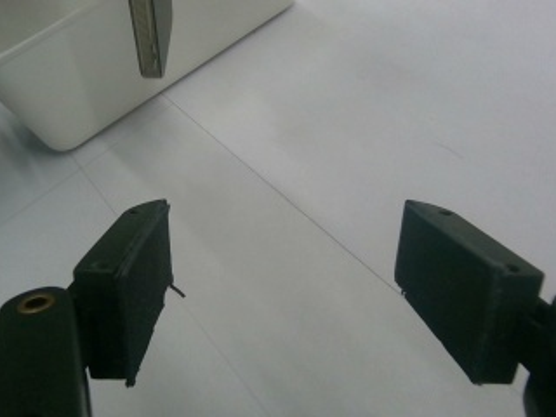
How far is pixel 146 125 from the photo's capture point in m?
0.303

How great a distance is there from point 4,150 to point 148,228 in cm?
31.6

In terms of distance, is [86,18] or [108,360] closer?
[108,360]

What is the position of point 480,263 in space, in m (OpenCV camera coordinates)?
(0.038, 0.010, 0.075)

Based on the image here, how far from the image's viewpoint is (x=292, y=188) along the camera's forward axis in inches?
9.94

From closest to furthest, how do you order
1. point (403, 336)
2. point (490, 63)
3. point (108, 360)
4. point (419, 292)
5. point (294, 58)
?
point (108, 360)
point (419, 292)
point (403, 336)
point (490, 63)
point (294, 58)

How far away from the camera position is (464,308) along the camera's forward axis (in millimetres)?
79

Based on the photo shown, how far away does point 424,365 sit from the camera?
7.44 inches

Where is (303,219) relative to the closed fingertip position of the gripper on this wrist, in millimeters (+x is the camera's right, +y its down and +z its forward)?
(15, 1, 127)

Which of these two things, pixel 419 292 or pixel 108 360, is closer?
pixel 108 360

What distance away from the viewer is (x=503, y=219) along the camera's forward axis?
223 mm

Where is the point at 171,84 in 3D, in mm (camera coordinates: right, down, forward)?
(-93, -108, 321)

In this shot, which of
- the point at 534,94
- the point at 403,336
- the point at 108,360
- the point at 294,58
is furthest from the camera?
the point at 294,58

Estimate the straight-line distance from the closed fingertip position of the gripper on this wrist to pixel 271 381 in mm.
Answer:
115

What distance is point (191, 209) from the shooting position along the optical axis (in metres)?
0.255

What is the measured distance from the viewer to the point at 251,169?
0.871 feet

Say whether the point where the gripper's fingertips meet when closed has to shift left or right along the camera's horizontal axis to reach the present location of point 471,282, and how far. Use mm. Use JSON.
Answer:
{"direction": "right", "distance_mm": 38}

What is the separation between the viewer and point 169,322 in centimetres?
21.6

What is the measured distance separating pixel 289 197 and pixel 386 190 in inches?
2.41

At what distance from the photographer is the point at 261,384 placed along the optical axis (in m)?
0.193

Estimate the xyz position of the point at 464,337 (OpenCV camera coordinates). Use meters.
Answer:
(0.037, 0.026, 0.079)

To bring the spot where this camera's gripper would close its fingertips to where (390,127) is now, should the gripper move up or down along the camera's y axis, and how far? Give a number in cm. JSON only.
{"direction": "up", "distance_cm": 6.3}

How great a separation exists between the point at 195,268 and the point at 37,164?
0.588ft

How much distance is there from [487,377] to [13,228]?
1.003ft

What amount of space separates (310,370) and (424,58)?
0.247m

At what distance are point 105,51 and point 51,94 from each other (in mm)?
49

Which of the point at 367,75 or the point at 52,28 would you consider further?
the point at 367,75
